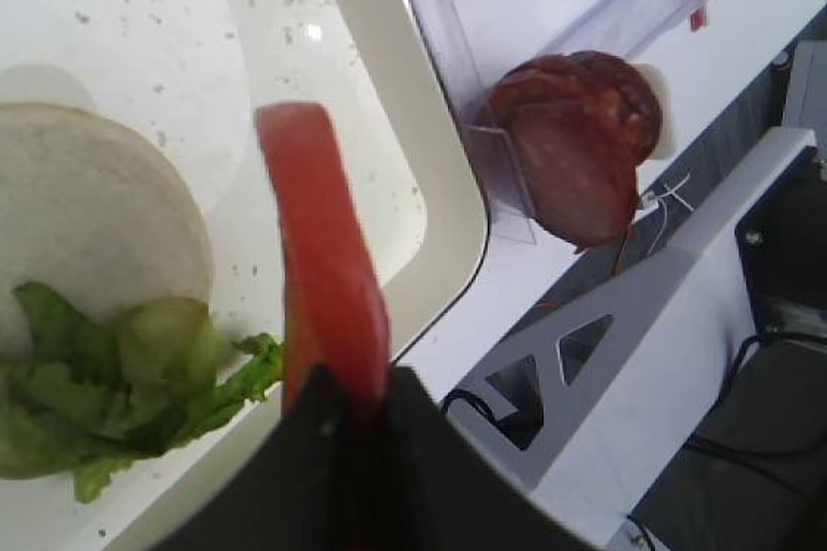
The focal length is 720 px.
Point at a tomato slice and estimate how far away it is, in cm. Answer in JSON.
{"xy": [335, 310], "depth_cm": 10.9}
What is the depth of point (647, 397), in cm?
44.5
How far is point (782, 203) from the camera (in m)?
0.391
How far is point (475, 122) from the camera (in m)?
0.248
